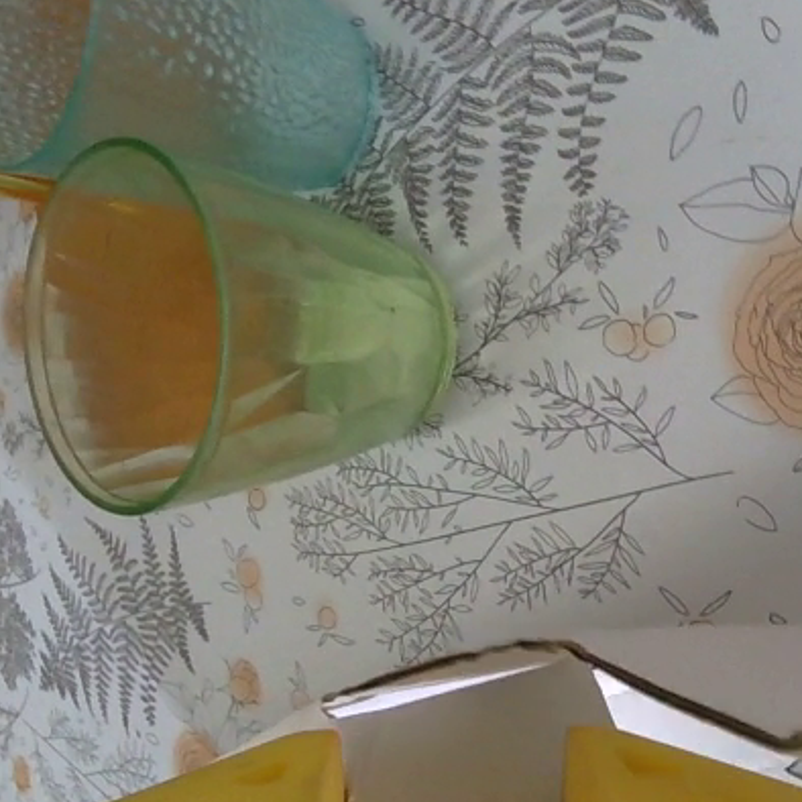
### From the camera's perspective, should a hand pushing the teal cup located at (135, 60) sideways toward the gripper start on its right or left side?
left

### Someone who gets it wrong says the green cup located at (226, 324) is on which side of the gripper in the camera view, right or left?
right

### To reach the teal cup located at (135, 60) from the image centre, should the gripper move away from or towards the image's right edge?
away from

